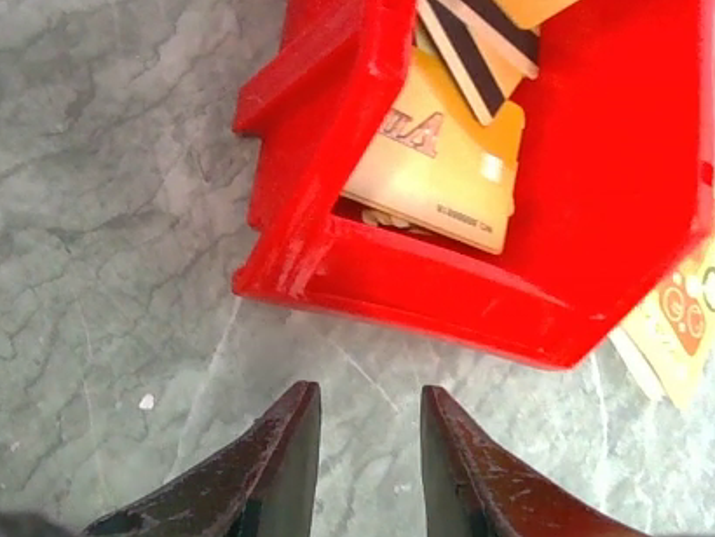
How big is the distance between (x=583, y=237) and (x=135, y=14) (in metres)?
0.15

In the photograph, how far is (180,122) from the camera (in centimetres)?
19.5

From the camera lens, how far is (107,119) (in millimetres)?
184

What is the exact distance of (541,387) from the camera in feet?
0.85

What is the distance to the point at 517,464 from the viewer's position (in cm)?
9.6

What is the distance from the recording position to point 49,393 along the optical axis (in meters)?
0.17

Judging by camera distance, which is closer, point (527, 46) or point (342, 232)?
point (342, 232)

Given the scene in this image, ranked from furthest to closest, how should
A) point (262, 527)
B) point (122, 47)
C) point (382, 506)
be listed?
point (382, 506), point (122, 47), point (262, 527)

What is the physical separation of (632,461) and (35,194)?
9.72 inches

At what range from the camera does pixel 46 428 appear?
0.17m

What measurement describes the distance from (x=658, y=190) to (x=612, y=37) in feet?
0.21

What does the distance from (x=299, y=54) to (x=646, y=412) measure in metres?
0.22

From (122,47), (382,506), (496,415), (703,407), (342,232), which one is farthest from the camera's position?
(703,407)

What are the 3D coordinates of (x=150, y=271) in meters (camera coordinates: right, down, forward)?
(-0.055, 0.001, 0.185)

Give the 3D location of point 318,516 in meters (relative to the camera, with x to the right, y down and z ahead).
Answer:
(-0.012, 0.074, 0.200)

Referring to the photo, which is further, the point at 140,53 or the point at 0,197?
the point at 140,53

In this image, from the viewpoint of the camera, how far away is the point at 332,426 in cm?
20.7

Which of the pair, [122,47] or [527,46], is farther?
[527,46]

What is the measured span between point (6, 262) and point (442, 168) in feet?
0.43

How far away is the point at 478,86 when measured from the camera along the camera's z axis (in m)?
0.24

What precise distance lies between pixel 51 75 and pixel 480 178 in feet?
0.44

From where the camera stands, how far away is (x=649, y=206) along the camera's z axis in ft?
0.67

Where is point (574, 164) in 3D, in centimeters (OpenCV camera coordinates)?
(7.4, -3.5, 23.2)
